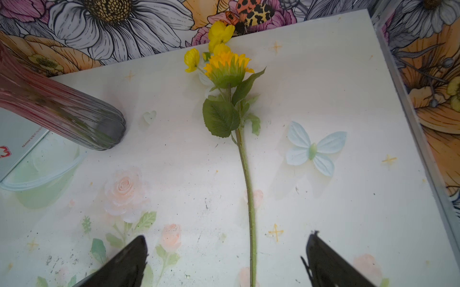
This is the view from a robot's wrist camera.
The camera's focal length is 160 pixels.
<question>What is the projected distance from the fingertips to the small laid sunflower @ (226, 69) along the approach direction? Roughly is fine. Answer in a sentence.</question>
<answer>The remaining forward travel before the fingers are even with the small laid sunflower @ (226, 69) is 26 centimetres.</answer>
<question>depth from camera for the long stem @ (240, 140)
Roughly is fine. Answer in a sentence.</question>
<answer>The picture puts the long stem @ (240, 140) at a depth of 33 centimetres.</answer>
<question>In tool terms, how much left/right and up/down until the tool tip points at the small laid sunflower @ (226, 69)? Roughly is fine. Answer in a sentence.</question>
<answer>The gripper is lined up with the small laid sunflower @ (226, 69) once it moves 0 centimetres to the left and 8 centimetres up.</answer>
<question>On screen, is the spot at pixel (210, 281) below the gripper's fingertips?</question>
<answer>Yes.</answer>
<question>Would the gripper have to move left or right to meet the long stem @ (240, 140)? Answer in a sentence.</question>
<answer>Measured against the claw, the long stem @ (240, 140) lies right.</answer>
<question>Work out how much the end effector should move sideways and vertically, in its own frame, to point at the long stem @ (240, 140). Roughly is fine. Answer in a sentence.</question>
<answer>The alignment correction needed for the long stem @ (240, 140) in the gripper's frame is 3 centimetres to the right and 4 centimetres down.</answer>
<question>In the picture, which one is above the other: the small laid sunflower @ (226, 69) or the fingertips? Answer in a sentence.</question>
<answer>The small laid sunflower @ (226, 69) appears above the fingertips in the picture.</answer>
